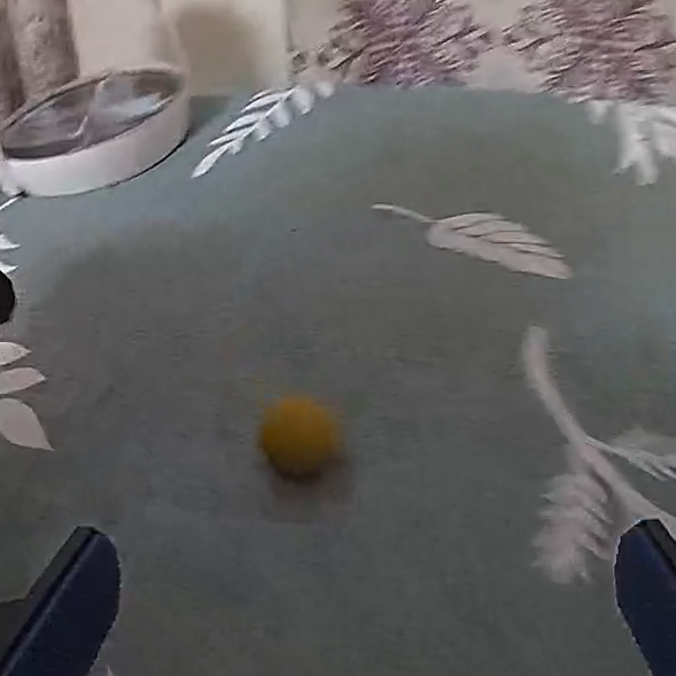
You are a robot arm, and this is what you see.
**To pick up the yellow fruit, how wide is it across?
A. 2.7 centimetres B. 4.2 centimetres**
A

